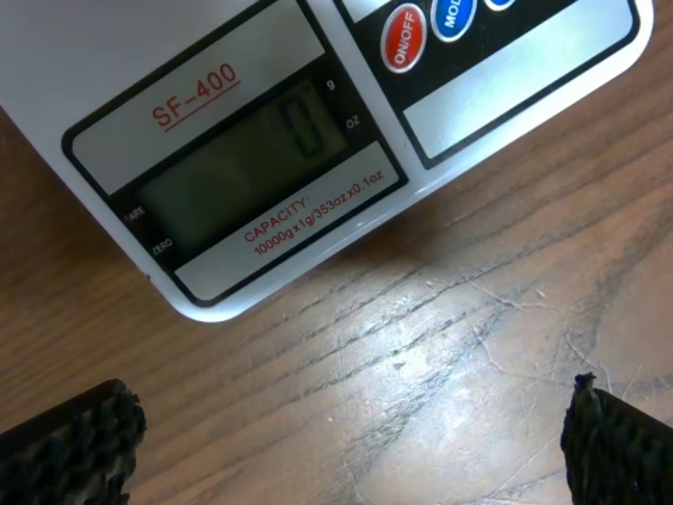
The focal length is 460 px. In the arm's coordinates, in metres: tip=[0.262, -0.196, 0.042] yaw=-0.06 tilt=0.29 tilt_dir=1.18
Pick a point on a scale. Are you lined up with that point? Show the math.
Scale: at (247, 125)
Spot straight below the gripper: (338, 325)
Error right in the image ~ -0.024 m
Error up in the image ~ 0.061 m
Image right, in the arm's axes = (cos(yaw), sin(yaw)) = (cos(-0.06), sin(-0.06)) = (0.998, -0.060)
Image up, in the arm's axes = (-sin(yaw), cos(yaw)) = (0.060, 0.998)
Move = error right * image right + error up * image up = -0.024 * (0.998, -0.060) + 0.061 * (0.060, 0.998) = (-0.020, 0.062) m
New position = tip + move = (0.262, -0.196) + (-0.020, 0.062) = (0.242, -0.134) m
Length of the move = sqrt((-0.020)**2 + 0.062**2) = 0.065 m
Lined up (within 0.02 m)? 0.065 >= 0.02, so no
